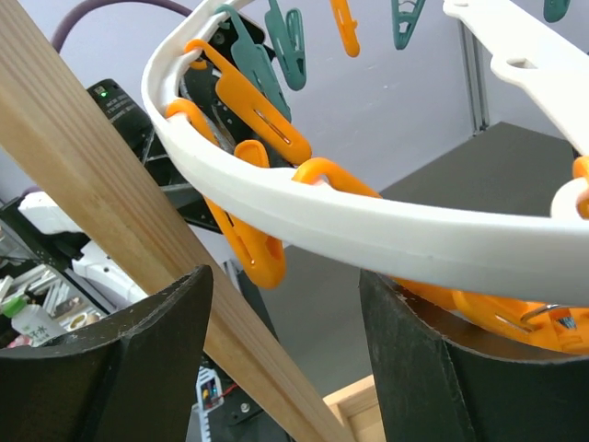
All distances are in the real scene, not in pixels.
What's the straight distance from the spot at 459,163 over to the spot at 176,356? 84.0 cm
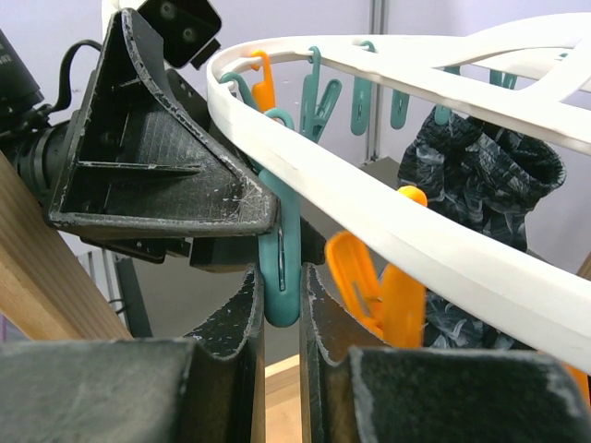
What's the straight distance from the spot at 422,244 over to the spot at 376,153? 97.4 cm
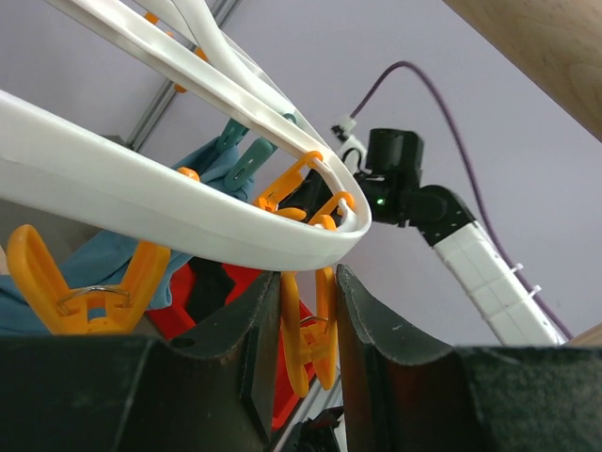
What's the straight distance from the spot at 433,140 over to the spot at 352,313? 69.3 cm
